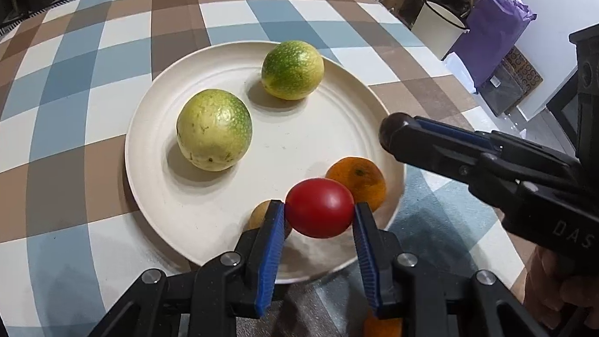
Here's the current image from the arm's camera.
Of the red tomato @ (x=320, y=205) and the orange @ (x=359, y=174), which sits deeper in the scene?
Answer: The more distant is the orange.
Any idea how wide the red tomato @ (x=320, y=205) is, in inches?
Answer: About 1.2 inches across.
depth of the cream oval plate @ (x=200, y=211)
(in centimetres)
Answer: The camera is 15.0 centimetres from the cream oval plate @ (x=200, y=211).
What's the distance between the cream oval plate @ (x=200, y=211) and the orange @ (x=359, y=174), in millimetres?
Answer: It comes to 101 millimetres.
